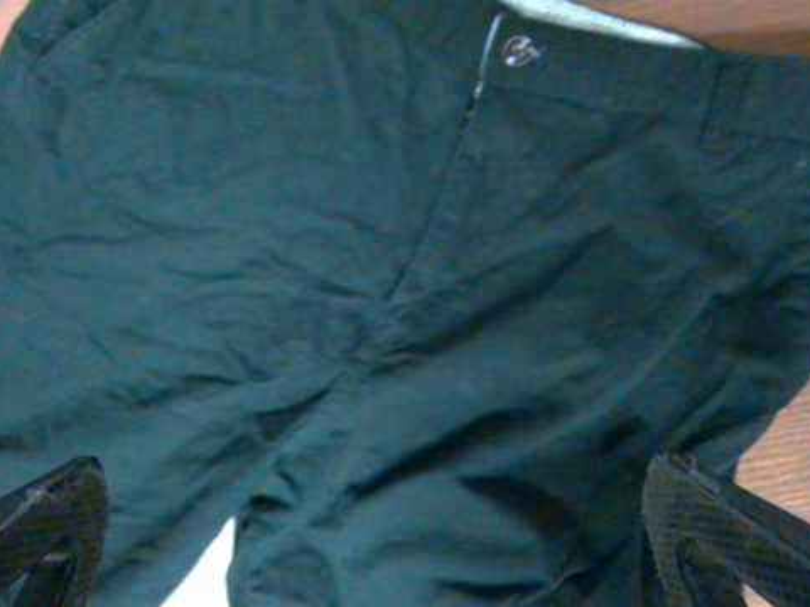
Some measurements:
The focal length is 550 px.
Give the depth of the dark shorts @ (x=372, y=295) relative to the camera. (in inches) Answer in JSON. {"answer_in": 12.9}
